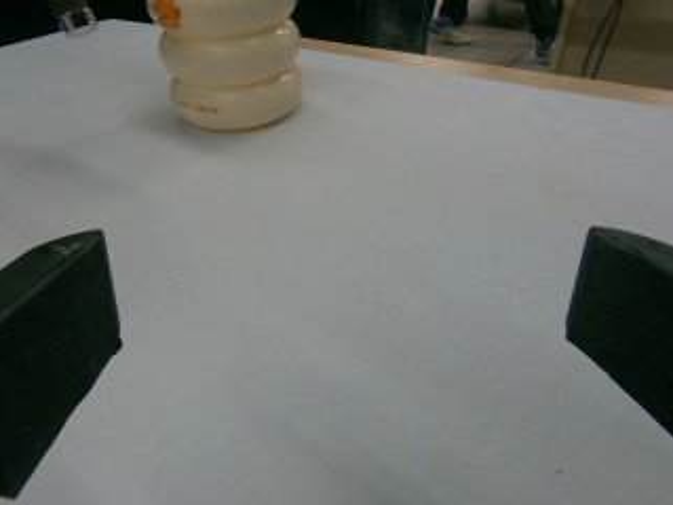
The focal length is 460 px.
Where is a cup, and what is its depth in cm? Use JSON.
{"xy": [233, 64], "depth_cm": 30.5}
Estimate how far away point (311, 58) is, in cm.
46.9
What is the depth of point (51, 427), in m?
0.07
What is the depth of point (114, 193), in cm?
28.2
